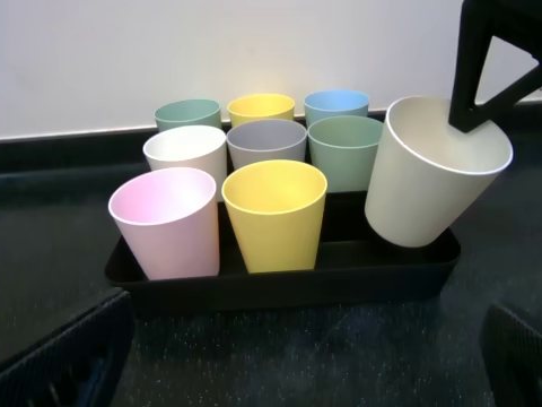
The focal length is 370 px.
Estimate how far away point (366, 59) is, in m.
0.45
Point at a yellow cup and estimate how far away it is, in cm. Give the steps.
Pixel: (274, 190)
Endpoints: (274, 161), (274, 270)
Span in the image = 270 - 161 = 109 px
Physical span ≈ 8.6 cm
Distance = focal length × physical span / span in the image = 370 × 8.6 / 109 = 29.2 cm
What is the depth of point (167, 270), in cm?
25.8
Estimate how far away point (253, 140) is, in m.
0.37
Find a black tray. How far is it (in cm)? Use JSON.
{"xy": [369, 270], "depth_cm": 25.0}
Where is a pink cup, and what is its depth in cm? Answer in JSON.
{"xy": [156, 236], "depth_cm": 23.7}
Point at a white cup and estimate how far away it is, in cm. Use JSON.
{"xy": [425, 143], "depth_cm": 25.2}
